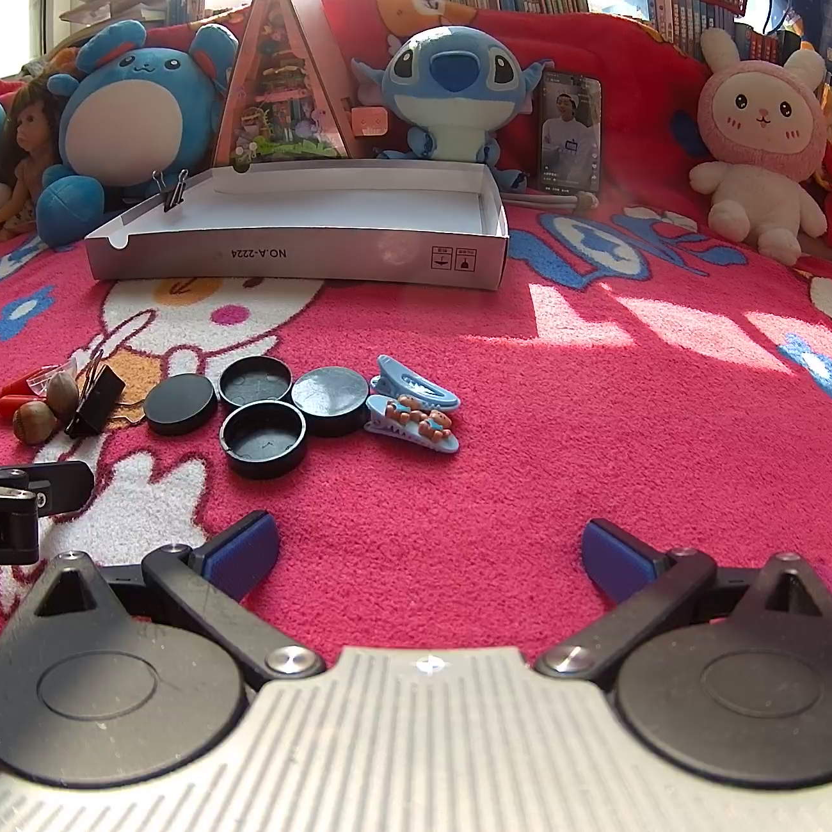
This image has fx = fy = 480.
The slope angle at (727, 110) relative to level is 86 degrees.
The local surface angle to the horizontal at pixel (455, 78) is 86 degrees.
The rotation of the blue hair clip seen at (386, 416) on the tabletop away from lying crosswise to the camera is 29 degrees.
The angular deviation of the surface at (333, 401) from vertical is 89 degrees.
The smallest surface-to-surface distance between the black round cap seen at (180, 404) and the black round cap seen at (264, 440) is 1.2cm.
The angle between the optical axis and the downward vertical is 48 degrees.
